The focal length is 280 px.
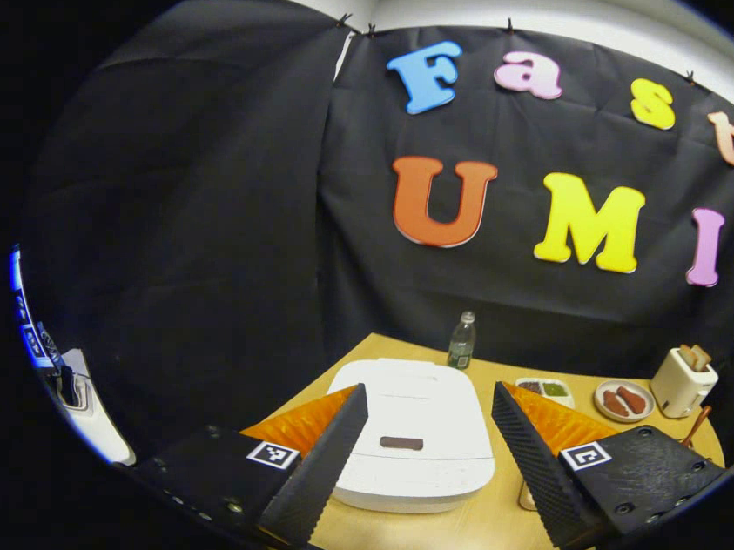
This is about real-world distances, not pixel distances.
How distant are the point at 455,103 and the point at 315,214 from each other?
1.950 ft

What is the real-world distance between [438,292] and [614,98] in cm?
91.5

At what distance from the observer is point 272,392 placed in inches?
31.89

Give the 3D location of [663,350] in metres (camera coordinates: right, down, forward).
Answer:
(0.907, 0.299, 0.461)

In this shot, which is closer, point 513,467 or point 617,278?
point 513,467

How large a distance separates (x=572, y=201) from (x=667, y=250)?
0.363m

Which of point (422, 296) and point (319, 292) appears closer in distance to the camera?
point (422, 296)

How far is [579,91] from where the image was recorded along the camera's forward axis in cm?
46.2

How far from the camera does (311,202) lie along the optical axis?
0.839 metres

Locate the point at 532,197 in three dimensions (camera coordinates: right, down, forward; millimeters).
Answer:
(441, -247, 632)

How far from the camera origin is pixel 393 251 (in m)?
0.825

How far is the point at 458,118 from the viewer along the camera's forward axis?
0.678m

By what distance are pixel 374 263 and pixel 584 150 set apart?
73.9 centimetres

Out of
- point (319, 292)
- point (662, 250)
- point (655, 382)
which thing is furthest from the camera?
point (319, 292)

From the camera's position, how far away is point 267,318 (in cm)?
78.1

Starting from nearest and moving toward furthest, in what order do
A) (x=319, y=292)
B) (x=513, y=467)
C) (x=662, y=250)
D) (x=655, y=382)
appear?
(x=513, y=467) → (x=655, y=382) → (x=662, y=250) → (x=319, y=292)

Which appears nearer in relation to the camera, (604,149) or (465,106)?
(604,149)

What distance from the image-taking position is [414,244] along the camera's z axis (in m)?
0.801

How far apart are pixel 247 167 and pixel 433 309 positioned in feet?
2.290

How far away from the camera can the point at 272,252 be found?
30.11 inches

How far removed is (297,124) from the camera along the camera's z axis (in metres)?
0.710

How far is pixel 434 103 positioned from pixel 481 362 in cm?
89.5

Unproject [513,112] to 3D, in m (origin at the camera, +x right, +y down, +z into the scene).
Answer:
(0.386, -0.543, 0.591)
